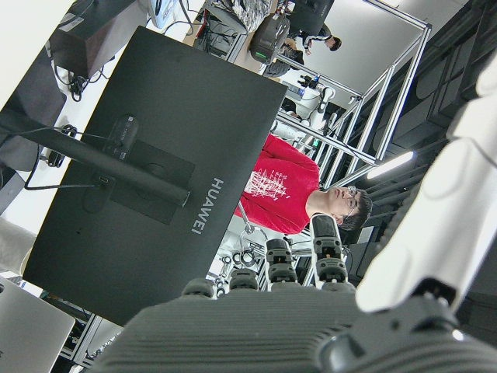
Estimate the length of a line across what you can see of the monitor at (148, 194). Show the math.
Physical span: about 52.0 cm
Edge pixels: (95, 313), (211, 56)
Apparent span = sqrt((211 - 95)^2 + (313 - 56)^2) = 282 px
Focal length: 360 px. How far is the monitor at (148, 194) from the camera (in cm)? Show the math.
Distance = focal length * physical span / apparent span = 360 * 52.0 / 282 = 66.4 cm
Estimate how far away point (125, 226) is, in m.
0.653
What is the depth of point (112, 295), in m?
0.654
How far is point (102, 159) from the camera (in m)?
0.572
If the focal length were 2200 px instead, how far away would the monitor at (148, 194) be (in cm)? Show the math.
Distance = focal length * physical span / apparent span = 2200 * 52.0 / 282 = 405.7 cm
